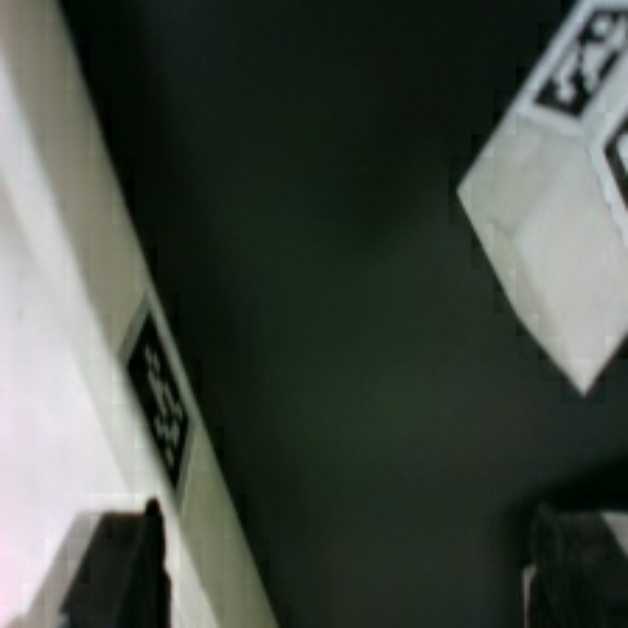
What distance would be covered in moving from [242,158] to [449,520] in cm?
9.1

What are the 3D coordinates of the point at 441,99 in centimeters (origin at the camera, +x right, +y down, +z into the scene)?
(3.3, -3.1, 11.8)

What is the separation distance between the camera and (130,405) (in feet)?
0.310

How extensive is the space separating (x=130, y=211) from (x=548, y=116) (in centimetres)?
10.5

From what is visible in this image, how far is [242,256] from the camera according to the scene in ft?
0.392

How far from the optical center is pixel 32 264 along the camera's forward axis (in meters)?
0.111

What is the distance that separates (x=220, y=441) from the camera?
0.130 meters

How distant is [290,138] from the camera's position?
0.115 m

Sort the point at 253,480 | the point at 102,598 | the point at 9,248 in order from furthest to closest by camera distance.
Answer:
the point at 253,480
the point at 9,248
the point at 102,598

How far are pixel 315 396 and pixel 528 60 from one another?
0.078m

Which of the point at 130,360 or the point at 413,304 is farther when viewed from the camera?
the point at 413,304

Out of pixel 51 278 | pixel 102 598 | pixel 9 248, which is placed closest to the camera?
pixel 102 598

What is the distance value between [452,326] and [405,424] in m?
0.022

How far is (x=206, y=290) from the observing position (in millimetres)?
120

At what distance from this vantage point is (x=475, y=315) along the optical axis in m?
0.131

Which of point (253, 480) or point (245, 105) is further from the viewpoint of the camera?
point (253, 480)

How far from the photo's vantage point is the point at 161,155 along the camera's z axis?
0.366 feet

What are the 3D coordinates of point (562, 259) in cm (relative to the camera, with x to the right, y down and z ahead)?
(5.3, -0.6, 9.7)

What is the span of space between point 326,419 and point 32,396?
80 millimetres

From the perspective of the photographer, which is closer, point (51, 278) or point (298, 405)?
point (51, 278)

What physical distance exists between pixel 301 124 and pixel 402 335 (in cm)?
4.5

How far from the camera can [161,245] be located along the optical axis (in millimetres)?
116

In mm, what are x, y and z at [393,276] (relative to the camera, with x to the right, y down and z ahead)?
(21, -5, 126)
